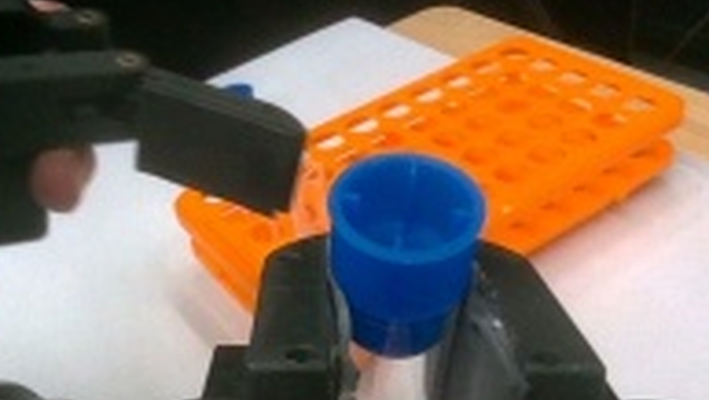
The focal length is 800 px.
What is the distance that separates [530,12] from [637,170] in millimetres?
1342

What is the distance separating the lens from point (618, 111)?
0.42m

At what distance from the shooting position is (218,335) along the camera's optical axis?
14.91 inches

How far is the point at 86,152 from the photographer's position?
7.38 inches

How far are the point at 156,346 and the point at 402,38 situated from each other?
1.123ft

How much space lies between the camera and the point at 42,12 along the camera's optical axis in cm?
19.2

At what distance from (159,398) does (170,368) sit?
1.8 centimetres

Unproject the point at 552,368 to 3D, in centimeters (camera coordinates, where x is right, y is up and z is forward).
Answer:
(1.8, -1.6, 7.3)

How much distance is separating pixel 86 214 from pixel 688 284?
33.6cm

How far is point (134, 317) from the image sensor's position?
39.7 centimetres

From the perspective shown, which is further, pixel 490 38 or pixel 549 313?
pixel 490 38

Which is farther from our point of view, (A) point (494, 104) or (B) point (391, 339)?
(A) point (494, 104)

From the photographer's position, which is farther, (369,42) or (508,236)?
(369,42)

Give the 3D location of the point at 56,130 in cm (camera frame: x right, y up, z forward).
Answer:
(-6.5, 1.5, 17.3)

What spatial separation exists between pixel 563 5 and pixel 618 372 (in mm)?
1428

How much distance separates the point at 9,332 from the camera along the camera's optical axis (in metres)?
0.40

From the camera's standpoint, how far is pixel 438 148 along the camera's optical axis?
404 mm

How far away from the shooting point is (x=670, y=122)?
0.41m

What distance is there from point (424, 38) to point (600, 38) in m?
1.09

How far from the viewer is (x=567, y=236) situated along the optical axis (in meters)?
0.41

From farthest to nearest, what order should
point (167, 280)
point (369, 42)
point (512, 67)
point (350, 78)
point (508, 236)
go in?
point (369, 42), point (350, 78), point (512, 67), point (167, 280), point (508, 236)

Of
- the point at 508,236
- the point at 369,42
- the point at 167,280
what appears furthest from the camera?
the point at 369,42

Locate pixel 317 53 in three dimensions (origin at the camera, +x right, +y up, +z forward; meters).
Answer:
(-0.029, 0.112, 0.625)
